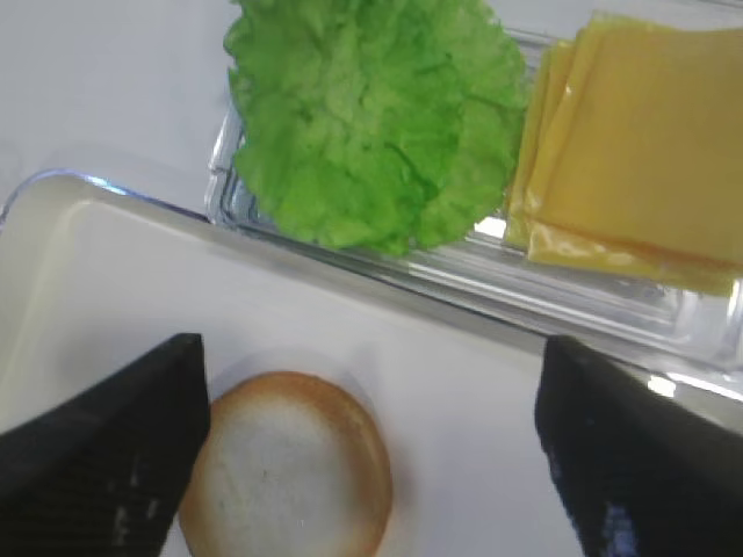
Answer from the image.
- How far away from the viewer does the lettuce sit? (in metres)
- 0.231 meters
- how far to strafe and how far to raise or lower to aim at the lettuce
(in metres)
- Right: 0.004 meters and up: 0.042 meters
